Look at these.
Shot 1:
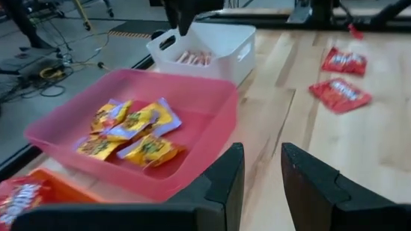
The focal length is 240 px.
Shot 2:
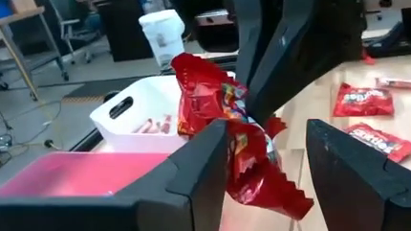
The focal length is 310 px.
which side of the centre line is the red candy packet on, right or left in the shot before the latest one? left
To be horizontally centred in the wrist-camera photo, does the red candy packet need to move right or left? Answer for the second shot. left
